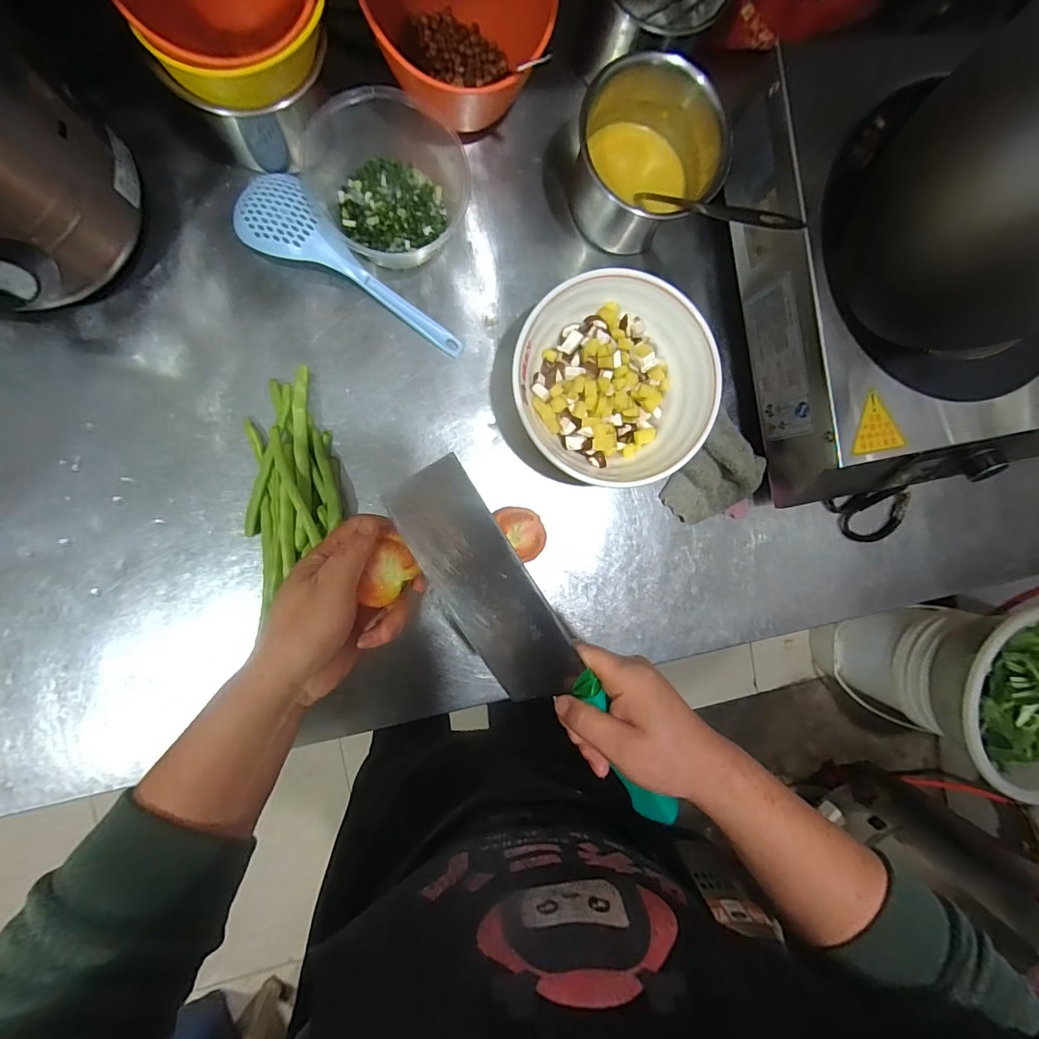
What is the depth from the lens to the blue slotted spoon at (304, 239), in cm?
45.7
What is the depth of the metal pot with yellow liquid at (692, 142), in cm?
46.7
